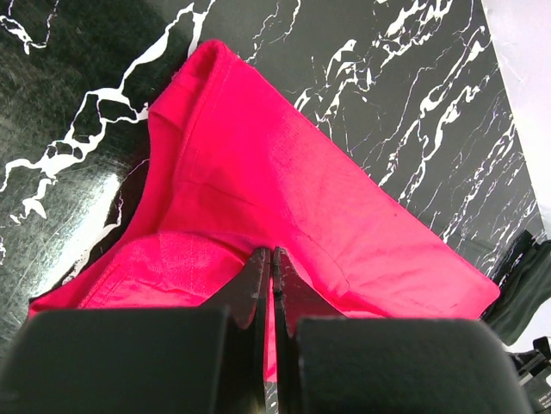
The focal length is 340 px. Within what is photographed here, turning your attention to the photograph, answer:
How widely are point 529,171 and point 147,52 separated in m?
0.561

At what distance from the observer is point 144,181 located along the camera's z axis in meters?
0.202

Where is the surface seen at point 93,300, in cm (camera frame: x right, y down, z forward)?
(-10.4, 5.1, 18.8)

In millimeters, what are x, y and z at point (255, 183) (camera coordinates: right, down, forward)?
(-15, -19, 233)

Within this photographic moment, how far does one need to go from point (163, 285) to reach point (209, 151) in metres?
0.085

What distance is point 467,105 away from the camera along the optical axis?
13.92 inches

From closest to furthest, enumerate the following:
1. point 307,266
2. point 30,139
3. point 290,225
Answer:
1. point 30,139
2. point 290,225
3. point 307,266

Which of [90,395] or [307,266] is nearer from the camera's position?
[90,395]

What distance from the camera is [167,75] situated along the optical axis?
186 mm

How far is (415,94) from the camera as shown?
303 millimetres

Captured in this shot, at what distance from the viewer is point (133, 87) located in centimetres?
18.0

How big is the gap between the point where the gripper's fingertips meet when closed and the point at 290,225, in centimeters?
11.8

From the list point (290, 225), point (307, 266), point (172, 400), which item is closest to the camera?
point (172, 400)

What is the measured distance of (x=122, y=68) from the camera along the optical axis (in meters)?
0.174

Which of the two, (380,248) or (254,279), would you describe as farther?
(380,248)

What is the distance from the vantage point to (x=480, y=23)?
31.5 cm

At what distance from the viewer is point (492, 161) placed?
1.415 feet

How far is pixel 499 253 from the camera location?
0.571m

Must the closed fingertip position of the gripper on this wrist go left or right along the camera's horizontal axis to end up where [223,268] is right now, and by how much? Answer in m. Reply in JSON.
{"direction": "left", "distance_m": 0.031}

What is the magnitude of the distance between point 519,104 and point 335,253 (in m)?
0.296

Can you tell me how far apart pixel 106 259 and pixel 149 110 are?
0.290 feet

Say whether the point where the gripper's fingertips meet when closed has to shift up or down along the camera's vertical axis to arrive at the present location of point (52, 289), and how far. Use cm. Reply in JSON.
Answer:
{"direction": "down", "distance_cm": 2.8}

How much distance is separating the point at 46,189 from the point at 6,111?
41 millimetres

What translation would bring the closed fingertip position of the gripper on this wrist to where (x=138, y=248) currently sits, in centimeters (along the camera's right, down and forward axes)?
(-7.5, 0.2, 3.7)

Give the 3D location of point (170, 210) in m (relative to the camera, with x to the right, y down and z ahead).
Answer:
(-0.065, 0.000, 0.205)

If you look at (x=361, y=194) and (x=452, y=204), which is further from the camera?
(x=452, y=204)

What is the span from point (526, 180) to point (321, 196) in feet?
1.396
